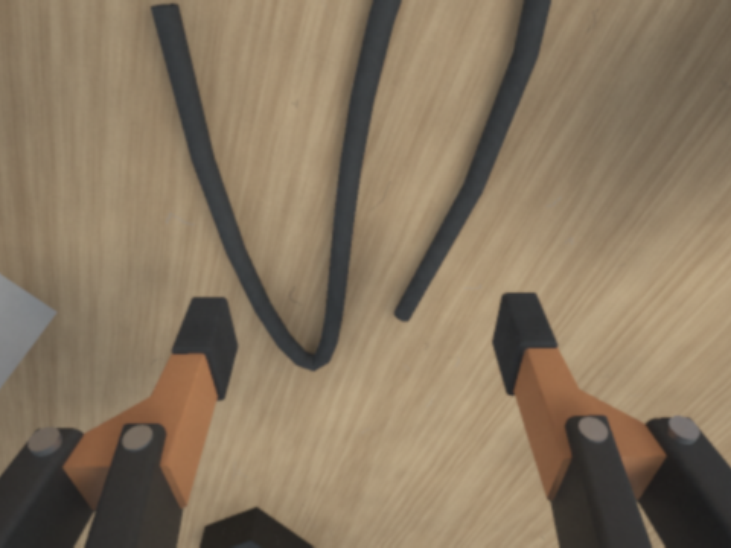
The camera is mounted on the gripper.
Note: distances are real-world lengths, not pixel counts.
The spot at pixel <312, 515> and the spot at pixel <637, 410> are 17.5 cm apart.
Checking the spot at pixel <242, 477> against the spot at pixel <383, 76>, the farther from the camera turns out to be the spot at pixel <242, 477>.
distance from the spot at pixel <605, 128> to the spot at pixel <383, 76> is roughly 6.8 cm
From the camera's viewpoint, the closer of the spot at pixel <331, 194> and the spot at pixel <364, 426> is the spot at pixel <331, 194>.
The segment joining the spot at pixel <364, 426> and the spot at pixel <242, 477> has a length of 7.3 cm.
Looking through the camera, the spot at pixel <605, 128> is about 14.9 cm away.
